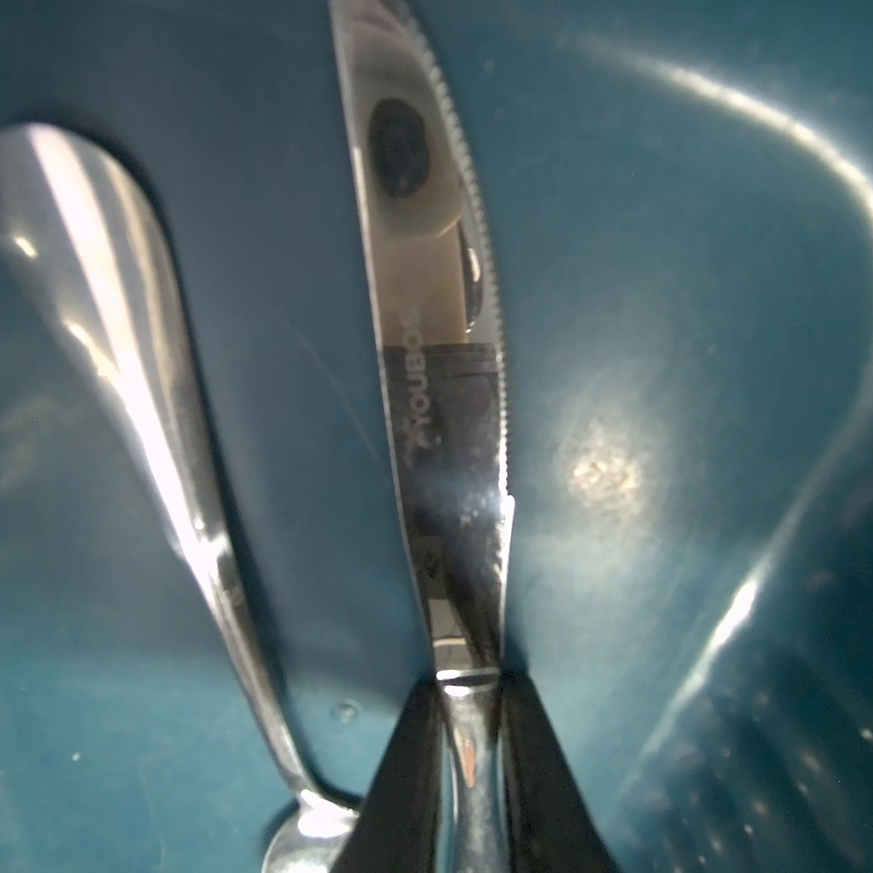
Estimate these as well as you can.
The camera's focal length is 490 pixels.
Input: Regarding the picture, is the spoon at 116,317 down or up from the dark teal tray at 813,453?
Output: up
Input: Is the dark teal tray at 813,453 to the right of the spoon at 116,317 or to the left of it, in the image?
Output: right
Input: Would the gripper fingertips be able to reach the knife at 435,379 by moving at most 9 cm in a straight line? Reply YES or NO.
Output: YES
